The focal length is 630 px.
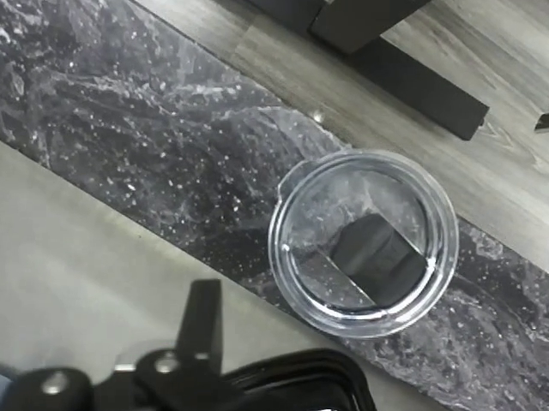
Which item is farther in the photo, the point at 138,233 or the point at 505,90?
the point at 505,90

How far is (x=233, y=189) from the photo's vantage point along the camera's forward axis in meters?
0.296

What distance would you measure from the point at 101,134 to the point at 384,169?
0.130 meters

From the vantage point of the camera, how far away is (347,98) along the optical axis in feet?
3.732

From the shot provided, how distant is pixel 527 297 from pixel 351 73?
865mm

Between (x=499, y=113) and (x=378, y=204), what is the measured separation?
96.0cm

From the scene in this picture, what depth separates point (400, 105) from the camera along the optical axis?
3.772 feet

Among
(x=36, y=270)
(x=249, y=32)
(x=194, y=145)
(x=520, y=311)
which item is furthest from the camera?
(x=249, y=32)

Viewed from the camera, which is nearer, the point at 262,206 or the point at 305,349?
the point at 262,206

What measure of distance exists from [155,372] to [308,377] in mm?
340

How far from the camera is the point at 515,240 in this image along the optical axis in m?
1.195

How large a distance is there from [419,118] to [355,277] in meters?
0.911

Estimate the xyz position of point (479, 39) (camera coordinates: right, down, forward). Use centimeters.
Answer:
(37.6, -30.3, 115.9)

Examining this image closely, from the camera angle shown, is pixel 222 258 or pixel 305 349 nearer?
pixel 222 258

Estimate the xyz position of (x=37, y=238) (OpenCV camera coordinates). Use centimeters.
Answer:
(-16.2, 2.3, 43.2)

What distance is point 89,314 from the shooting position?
1.447 ft

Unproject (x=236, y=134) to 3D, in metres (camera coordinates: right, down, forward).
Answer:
(-0.018, -0.033, 0.294)

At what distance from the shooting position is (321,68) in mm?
1129

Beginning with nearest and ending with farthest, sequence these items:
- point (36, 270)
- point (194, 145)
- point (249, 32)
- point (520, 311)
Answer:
point (194, 145), point (520, 311), point (36, 270), point (249, 32)

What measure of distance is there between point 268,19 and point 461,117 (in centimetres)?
38.4

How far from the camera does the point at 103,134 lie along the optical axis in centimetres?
28.8

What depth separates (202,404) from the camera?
0.099 m

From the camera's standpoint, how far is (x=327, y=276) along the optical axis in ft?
0.967
